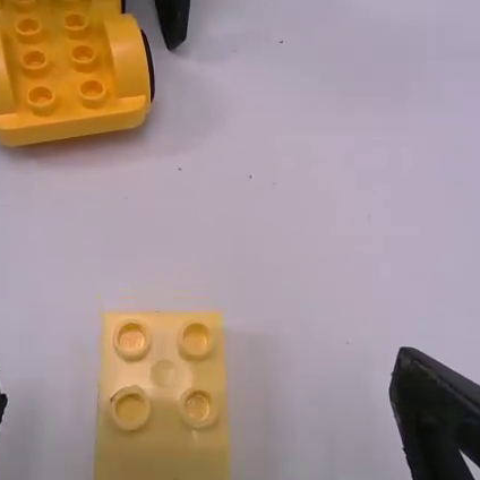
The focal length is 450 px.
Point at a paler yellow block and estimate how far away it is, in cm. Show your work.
Location: (162, 429)
Opposite edges: (99, 396), (225, 396)
Size in the image = 225 - 99 = 126 px
Physical size ≈ 3.0 cm
Distance = focal length * physical size / size in the image = 450 * 3.0 / 126 = 10.7 cm
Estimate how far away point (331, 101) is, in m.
0.187
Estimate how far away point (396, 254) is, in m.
0.158
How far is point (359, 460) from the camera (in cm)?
12.5
